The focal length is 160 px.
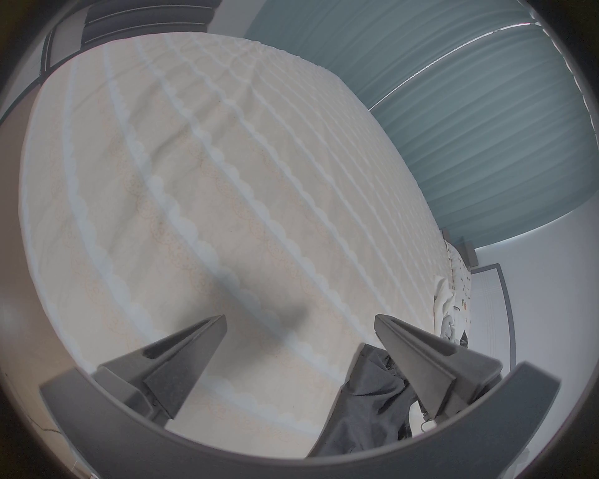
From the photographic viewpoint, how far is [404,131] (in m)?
1.03

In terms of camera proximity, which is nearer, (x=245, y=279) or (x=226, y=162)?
(x=245, y=279)

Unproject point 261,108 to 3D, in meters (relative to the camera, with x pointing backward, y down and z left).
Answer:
(-0.228, -0.225, 0.065)

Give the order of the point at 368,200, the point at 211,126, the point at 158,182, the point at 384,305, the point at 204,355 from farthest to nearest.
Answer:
the point at 368,200
the point at 384,305
the point at 211,126
the point at 158,182
the point at 204,355

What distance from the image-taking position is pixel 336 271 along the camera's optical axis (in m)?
0.22

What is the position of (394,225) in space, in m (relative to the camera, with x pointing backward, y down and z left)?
(-0.399, -0.039, -0.258)

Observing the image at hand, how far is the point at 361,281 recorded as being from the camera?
9.79 inches

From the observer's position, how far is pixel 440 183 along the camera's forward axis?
109.7cm

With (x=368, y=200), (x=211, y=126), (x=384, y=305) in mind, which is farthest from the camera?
(x=368, y=200)

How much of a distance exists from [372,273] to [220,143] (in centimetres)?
30.7

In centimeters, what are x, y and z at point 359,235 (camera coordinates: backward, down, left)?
(-28.0, -0.8, -10.9)

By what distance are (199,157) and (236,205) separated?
70 mm

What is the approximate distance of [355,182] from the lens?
0.33 m

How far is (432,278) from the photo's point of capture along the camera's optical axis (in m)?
0.53

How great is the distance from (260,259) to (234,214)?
53mm

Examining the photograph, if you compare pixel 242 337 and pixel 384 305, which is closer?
pixel 242 337

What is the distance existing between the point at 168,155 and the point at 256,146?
4.44 inches

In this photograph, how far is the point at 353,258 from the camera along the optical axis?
0.822 feet

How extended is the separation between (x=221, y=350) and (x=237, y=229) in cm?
11.3

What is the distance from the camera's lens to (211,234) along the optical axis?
139mm

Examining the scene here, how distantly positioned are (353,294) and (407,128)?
149.6 cm

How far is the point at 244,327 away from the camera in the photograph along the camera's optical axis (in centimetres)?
13.1

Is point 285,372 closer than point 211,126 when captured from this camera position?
Yes
